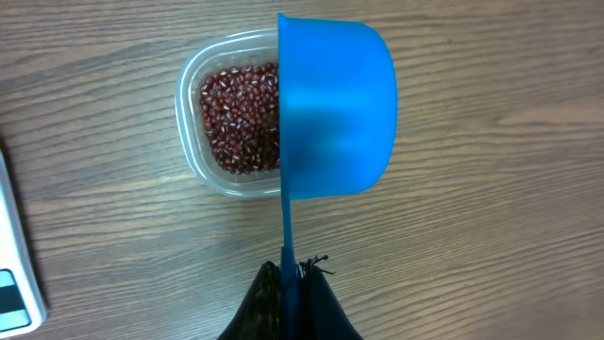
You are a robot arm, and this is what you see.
In which direction and by how much should the end effector translate sideways to align with the white scale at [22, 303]?
1) 9.1 inches right
2) 9.1 inches left
2
Checking: how far is the white scale from my camera right now?
1) 9.9 inches
2) 19.0 inches
3) 36.5 inches
4) 5.2 inches
1
In the eye-in-hand camera, how far vertically is the white scale from the gripper's approach line?
1) 5.3 inches up
2) 5.3 inches down
2
